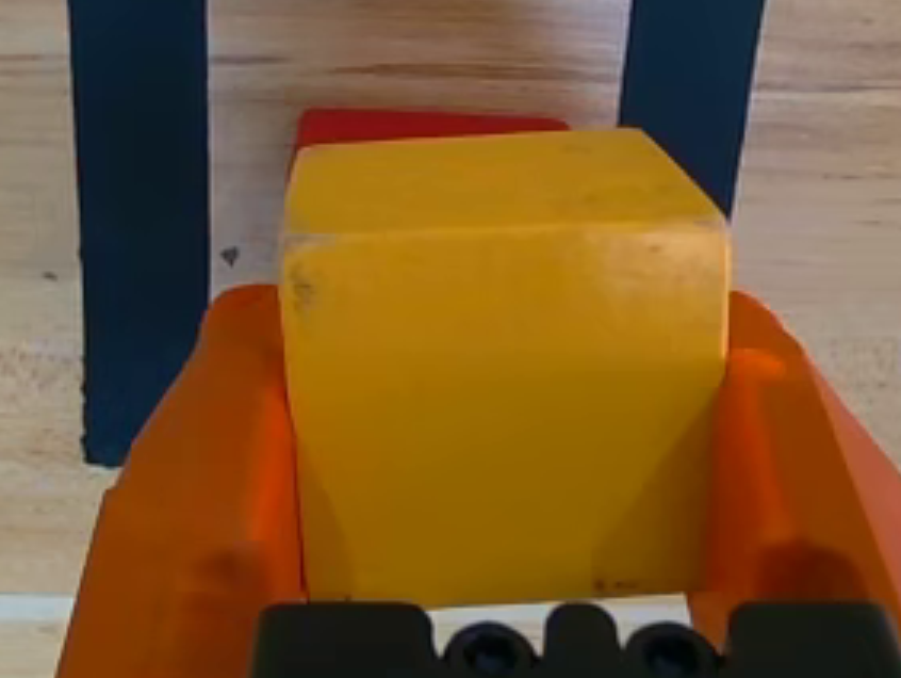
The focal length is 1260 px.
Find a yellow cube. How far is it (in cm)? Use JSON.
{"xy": [506, 305], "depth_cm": 11.3}
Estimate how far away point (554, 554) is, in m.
0.124
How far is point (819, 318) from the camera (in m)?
0.206
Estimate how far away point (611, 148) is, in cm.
13.4
